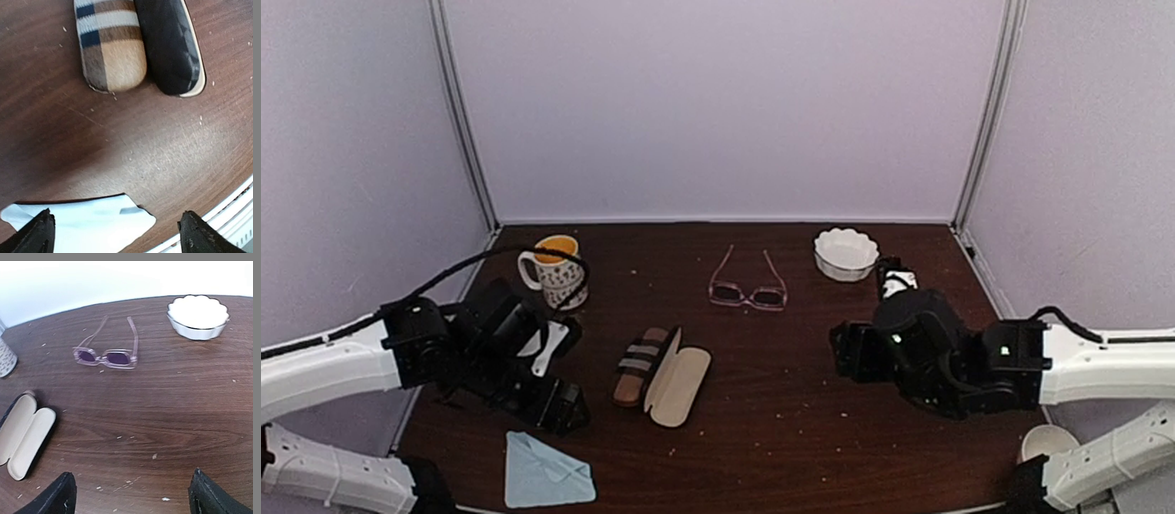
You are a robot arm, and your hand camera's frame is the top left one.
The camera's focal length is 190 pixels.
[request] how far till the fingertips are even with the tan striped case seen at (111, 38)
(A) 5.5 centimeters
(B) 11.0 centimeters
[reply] B
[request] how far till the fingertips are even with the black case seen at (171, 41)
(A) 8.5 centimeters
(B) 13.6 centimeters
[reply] A
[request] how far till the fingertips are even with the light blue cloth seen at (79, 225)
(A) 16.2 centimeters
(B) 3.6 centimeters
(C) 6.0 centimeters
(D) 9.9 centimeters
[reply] C
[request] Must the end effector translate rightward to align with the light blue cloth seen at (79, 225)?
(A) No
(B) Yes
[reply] A
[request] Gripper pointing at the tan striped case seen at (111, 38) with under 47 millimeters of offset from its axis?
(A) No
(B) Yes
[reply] A
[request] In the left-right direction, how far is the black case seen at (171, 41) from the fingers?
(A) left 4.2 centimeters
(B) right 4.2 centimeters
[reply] B
